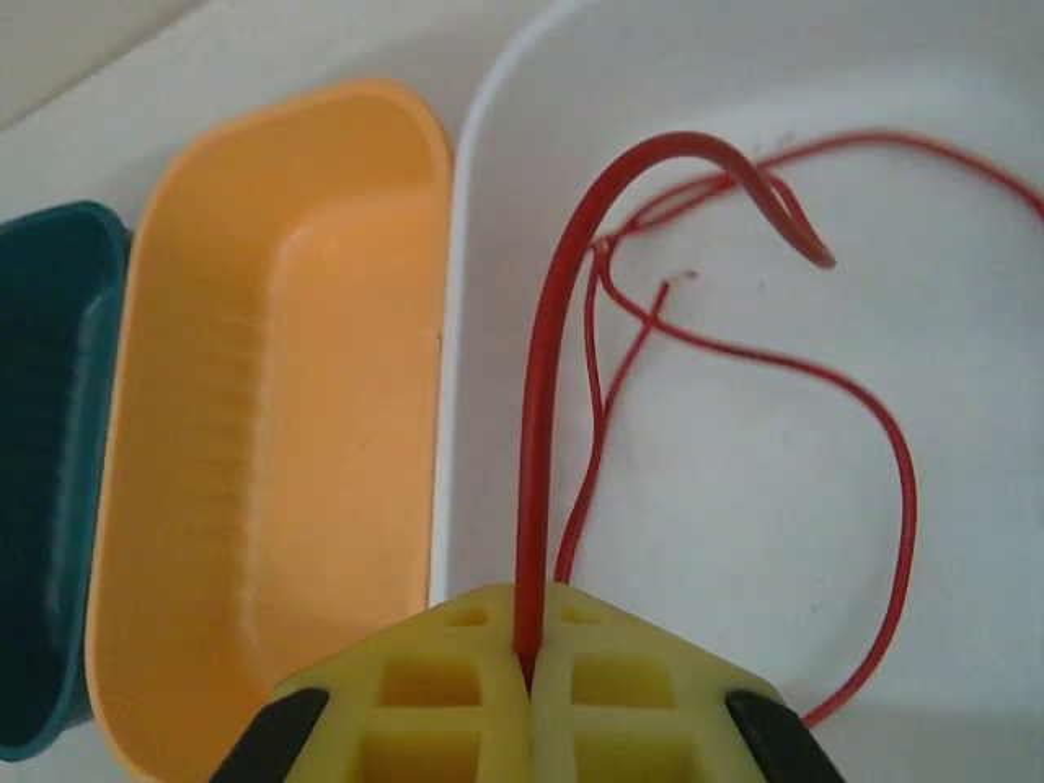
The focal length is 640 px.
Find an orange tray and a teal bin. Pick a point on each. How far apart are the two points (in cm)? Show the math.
Orange tray: at (266, 517), depth ≈ 29.5 cm
Teal bin: at (62, 253), depth ≈ 34.2 cm
Offset in the image plane ≈ 18.6 cm
Depth offset = 34.2 - 29.5 = 4.7 cm
Straight-line distance = √(offset in the image plane² + depth offset²) = √(18.6² + 4.7²) = 19.2 cm
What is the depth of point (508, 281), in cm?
20.0
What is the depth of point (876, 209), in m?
0.187
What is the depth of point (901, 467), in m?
0.176
